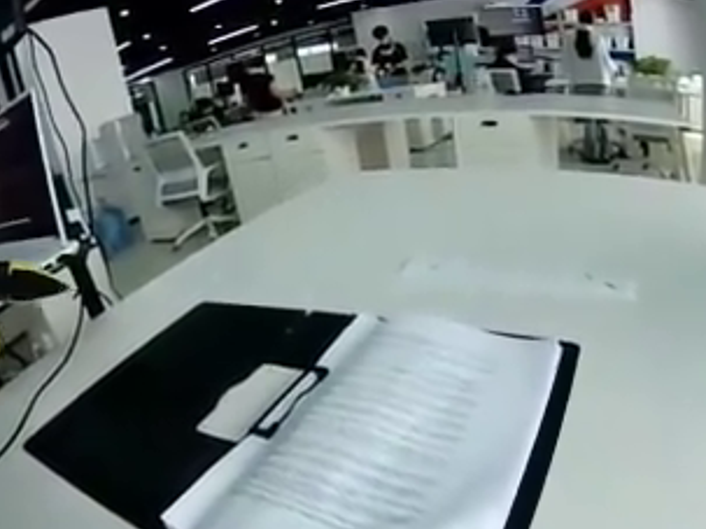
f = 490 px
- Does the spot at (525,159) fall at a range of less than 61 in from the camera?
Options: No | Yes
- No
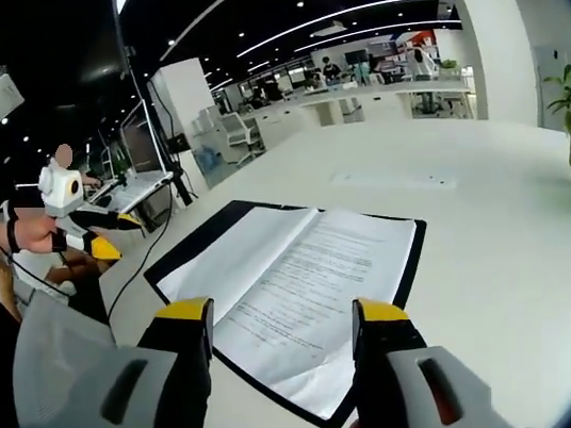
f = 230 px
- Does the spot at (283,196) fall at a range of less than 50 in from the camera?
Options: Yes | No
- Yes
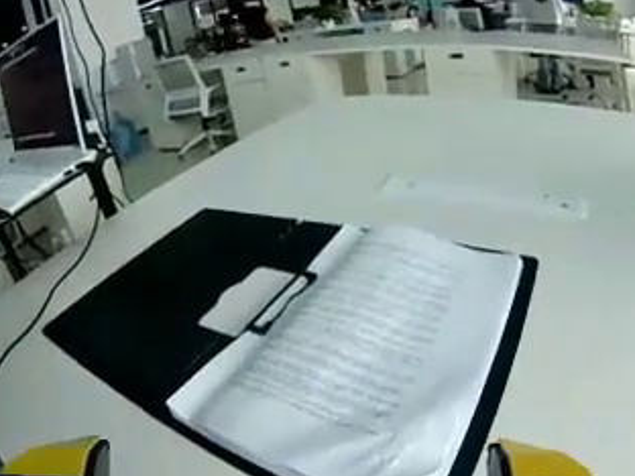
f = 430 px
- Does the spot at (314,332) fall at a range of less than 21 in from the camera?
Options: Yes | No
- Yes
